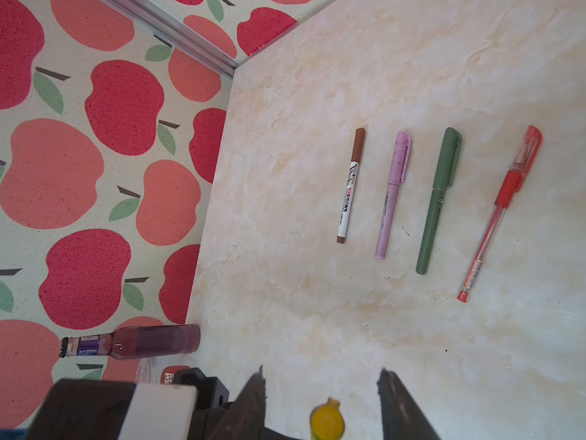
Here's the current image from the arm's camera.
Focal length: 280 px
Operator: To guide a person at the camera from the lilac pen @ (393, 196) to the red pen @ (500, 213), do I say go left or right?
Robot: right
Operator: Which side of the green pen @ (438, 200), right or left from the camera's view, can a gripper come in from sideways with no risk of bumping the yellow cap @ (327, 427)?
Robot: right
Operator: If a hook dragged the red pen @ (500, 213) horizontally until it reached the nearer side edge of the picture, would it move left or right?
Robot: right
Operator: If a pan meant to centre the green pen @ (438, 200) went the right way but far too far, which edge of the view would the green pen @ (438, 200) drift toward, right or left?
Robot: left
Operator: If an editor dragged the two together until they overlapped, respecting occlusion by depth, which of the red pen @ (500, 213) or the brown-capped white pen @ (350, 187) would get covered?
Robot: the brown-capped white pen
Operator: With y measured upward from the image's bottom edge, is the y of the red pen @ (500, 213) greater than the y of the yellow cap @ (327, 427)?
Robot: yes
